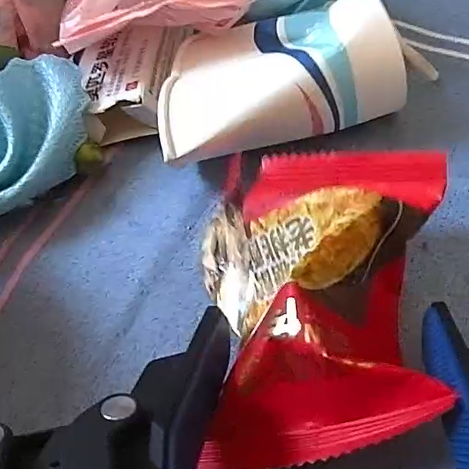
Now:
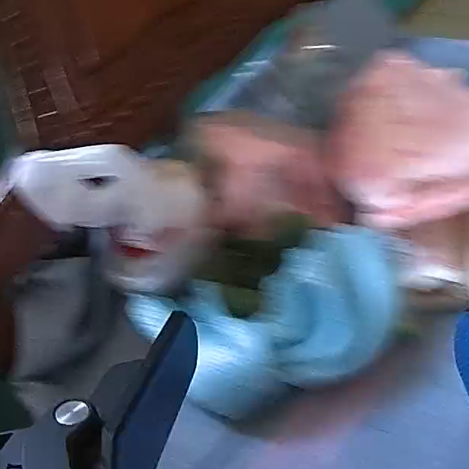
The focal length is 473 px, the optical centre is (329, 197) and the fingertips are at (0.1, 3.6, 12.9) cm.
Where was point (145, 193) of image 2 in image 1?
out of view
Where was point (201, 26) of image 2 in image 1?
out of view
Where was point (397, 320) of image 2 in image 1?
[71, 143]
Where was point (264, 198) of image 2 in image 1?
out of view
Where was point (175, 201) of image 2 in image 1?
out of view
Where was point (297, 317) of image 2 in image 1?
out of view
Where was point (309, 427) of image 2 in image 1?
out of view
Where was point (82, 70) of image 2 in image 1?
out of view
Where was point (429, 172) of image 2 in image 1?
out of view
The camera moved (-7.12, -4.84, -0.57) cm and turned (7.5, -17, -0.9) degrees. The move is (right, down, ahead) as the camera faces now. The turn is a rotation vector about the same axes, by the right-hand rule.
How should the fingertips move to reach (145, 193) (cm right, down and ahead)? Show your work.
In image 1: out of view, so can't triangulate
Depth by eye ≈ 19.4 cm
Right of the camera ≈ -8.0 cm
Down from the camera ≈ -0.2 cm
Offset = (right, down, depth) - fingertips = (-8.0, -0.2, 19.4) - (0.1, 3.6, 12.9) = (-8.1, -3.8, 6.5) cm
If I closed now, would that point be between the fingertips? no
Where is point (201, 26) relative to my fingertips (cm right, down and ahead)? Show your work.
In image 1: out of view, so can't triangulate
Depth by eye ≈ 27.0 cm
Right of the camera ≈ -7.9 cm
Down from the camera ≈ -10.5 cm
Offset = (right, down, depth) - fingertips = (-7.9, -10.5, 27.0) - (0.1, 3.6, 12.9) = (-8.0, -14.1, 14.1) cm
If I closed now, would that point be between the fingertips? no
